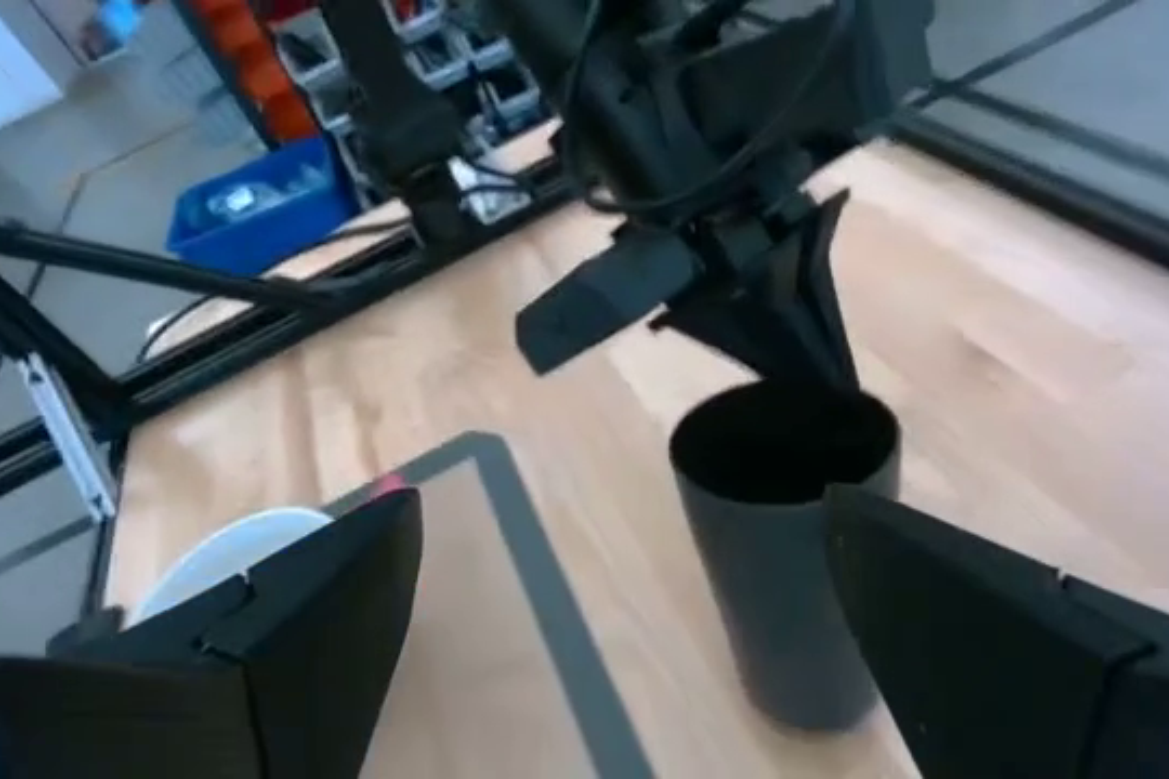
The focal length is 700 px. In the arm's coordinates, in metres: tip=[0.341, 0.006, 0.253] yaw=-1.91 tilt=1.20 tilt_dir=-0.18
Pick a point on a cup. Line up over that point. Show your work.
Cup: pixel (786, 539)
Spot straight below the gripper: below the image
Error right in the image: about 0.024 m
Error up in the image: about 0.068 m
Image right, in the arm's axes = (cos(yaw), sin(yaw)) = (cos(-1.91), sin(-1.91)) = (-0.333, -0.943)
Image up, in the arm's axes = (-sin(yaw), cos(yaw)) = (0.943, -0.333)
Move = error right * image right + error up * image up = 0.024 * (-0.333, -0.943) + 0.068 * (0.943, -0.333) = (0.056, -0.045) m
New position = tip + move = (0.341, 0.006) + (0.056, -0.045) = (0.397, -0.039) m
Length of the move = sqrt(0.056^2 + (-0.045)^2) = 0.072 m
Lined up before the move (within 0.02 m)? 0.072 >= 0.02, so no
